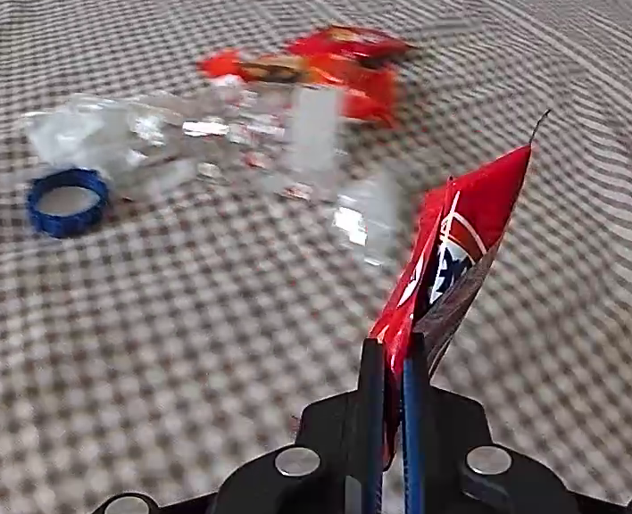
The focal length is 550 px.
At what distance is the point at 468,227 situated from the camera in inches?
4.57

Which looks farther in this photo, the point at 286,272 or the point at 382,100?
the point at 382,100

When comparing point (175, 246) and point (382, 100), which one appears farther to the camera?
point (382, 100)

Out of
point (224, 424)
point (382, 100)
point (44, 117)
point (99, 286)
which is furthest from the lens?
point (382, 100)

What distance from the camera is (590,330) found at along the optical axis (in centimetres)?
26.8

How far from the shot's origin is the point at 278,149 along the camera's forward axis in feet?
1.139

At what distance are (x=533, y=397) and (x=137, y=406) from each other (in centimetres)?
17.9

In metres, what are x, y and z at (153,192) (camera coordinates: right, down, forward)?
(-0.101, -0.039, 0.331)

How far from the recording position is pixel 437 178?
13.87 inches

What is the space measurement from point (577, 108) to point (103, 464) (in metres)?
0.443

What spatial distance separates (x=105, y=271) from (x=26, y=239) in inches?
2.46

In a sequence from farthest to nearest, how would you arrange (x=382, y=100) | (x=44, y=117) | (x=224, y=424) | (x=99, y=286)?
(x=382, y=100), (x=44, y=117), (x=99, y=286), (x=224, y=424)

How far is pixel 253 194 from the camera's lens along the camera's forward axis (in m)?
0.336

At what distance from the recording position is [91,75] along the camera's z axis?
0.423 meters

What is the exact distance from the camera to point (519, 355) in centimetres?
25.4

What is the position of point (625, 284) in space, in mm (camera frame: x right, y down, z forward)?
(182, 19, 290)

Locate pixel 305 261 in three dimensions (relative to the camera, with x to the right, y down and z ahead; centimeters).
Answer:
(-0.6, 0.2, 29.7)

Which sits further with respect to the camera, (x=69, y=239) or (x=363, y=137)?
(x=363, y=137)

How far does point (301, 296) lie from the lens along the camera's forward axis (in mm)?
276

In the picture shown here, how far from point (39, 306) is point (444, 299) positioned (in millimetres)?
218

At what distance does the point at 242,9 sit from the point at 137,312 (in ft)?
1.218

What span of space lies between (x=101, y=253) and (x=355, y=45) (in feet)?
0.882

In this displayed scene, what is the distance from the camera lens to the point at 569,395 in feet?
0.798
